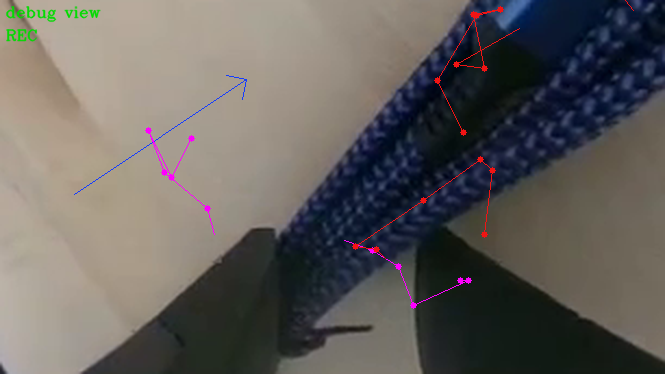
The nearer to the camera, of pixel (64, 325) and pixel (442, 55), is pixel (442, 55).
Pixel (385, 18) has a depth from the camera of 86 mm.
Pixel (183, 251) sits 102 mm from the camera.
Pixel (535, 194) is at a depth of 85 mm.
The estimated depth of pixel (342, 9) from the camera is 87 mm.
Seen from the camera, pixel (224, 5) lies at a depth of 91 mm.
